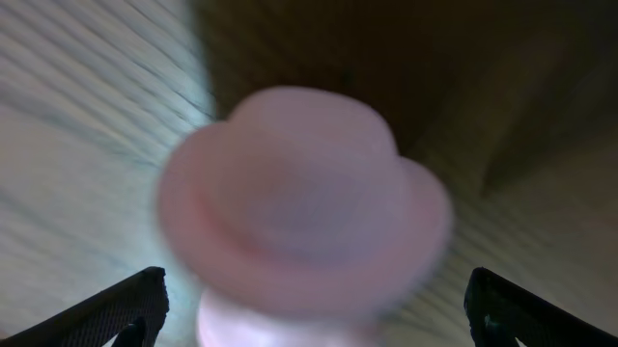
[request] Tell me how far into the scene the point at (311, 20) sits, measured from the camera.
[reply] 8.6 cm or so.
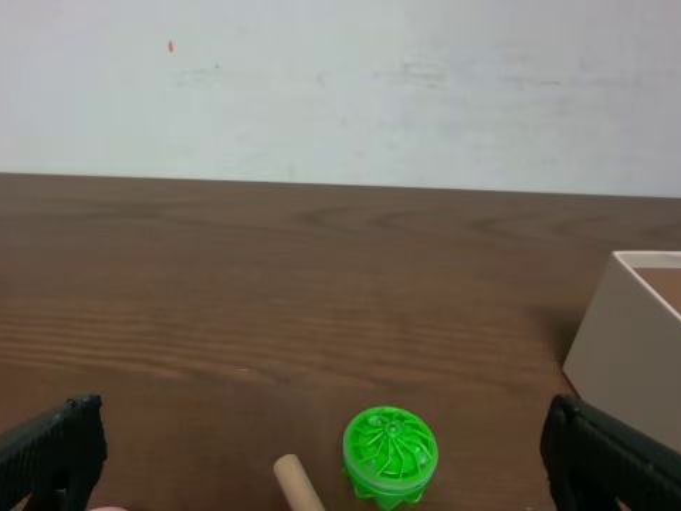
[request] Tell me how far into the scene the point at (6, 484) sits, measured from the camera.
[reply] 6.5 cm or so.
